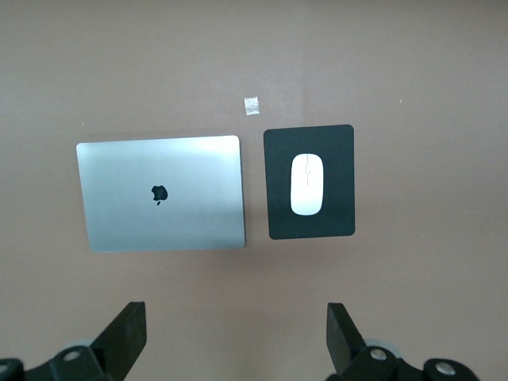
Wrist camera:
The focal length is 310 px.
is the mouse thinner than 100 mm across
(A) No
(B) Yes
(B) Yes
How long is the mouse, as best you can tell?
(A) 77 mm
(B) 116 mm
(B) 116 mm
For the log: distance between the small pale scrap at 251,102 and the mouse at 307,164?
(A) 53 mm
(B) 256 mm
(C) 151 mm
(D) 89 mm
(C) 151 mm
